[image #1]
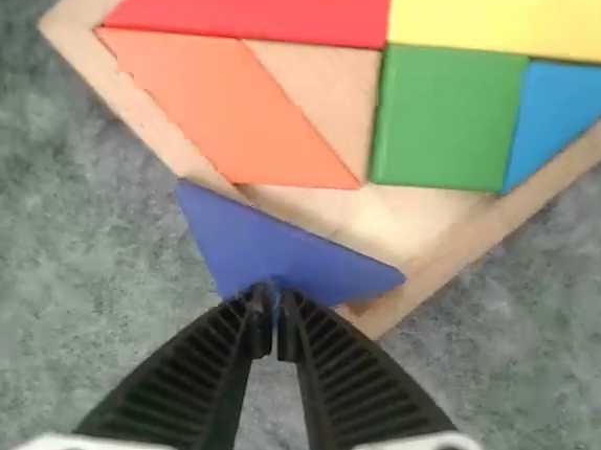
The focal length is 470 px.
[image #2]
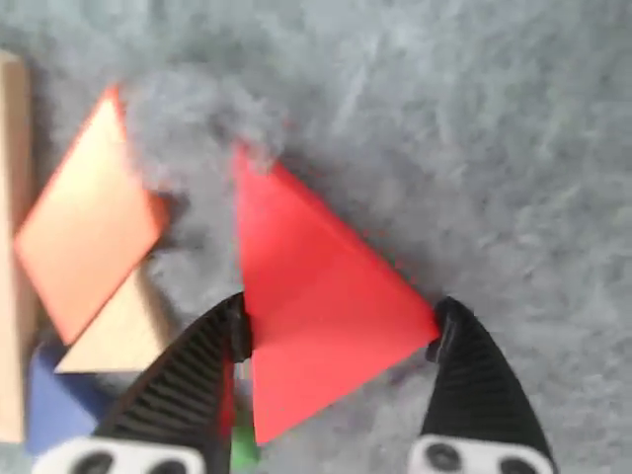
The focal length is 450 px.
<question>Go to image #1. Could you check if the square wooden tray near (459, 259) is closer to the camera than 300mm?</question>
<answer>Yes</answer>
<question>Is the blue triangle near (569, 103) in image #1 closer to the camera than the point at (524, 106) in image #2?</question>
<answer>No</answer>
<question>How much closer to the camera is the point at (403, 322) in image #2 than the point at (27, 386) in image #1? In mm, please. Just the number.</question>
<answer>36</answer>
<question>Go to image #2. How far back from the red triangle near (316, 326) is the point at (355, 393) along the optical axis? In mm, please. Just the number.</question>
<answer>24</answer>
